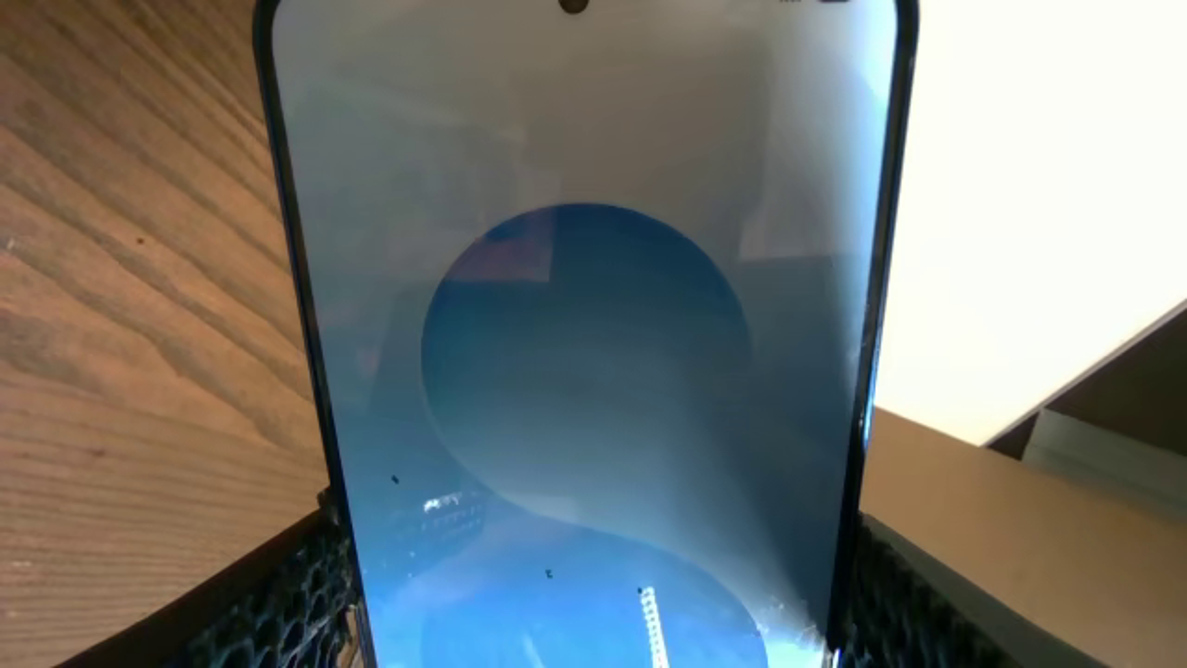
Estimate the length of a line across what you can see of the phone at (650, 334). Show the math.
Real span ~ 7.2 cm
Opposite edges: (305, 334), (876, 334)
Span in the image = 876 - 305 = 571 px
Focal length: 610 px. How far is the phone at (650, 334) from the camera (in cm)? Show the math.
Depth = focal length * real span / span in the image = 610 * 7.2 / 571 = 7.7 cm
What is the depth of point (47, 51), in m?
0.138
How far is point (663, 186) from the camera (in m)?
0.070
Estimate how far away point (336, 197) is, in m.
0.072
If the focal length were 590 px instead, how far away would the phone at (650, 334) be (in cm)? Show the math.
Depth = focal length * real span / span in the image = 590 * 7.2 / 571 = 7.4 cm
